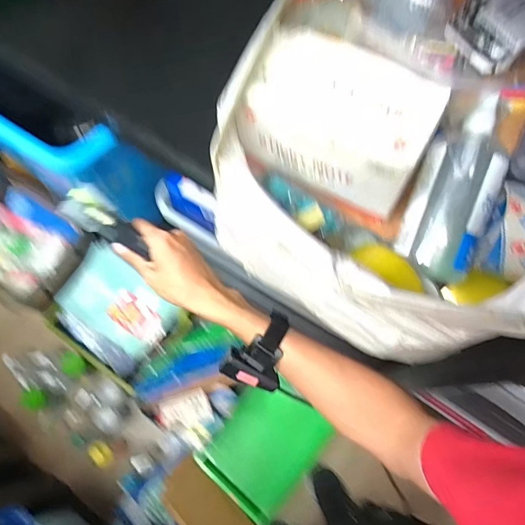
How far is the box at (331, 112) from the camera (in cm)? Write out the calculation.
Opposite edges: (253, 77), (422, 155)
Real size ~ 17.8 cm
Size in the image = sqrt((422 - 253)**2 + (155 - 77)**2) = 186 px
Focal length ~ 400 px
Depth = focal length * real size / size in the image = 400 * 17.8 / 186 = 38.3 cm
